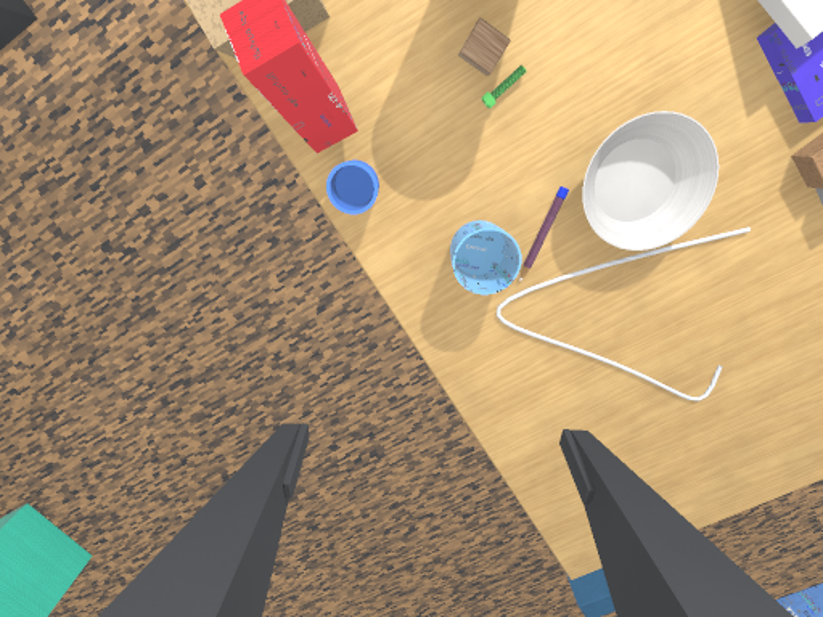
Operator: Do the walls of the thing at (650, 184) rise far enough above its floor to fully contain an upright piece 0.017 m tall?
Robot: yes
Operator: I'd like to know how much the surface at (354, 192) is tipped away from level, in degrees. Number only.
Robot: 0
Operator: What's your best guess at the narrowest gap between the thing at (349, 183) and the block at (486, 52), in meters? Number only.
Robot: 0.118
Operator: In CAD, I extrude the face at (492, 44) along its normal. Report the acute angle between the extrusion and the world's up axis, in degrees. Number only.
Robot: 0
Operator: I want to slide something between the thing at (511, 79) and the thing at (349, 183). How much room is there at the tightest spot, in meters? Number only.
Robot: 0.113
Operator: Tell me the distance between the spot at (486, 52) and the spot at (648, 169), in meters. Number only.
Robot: 0.186
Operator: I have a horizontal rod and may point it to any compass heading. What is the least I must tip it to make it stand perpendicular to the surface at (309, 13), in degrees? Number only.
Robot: 0
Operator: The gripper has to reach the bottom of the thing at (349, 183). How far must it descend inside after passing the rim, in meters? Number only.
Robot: 0.028
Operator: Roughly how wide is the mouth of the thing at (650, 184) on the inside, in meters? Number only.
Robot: 0.116
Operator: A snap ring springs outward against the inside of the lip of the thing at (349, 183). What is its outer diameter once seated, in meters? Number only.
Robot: 0.039
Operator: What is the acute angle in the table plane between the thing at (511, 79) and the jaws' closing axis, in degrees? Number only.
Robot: 43
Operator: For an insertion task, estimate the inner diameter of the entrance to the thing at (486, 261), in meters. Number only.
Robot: 0.058
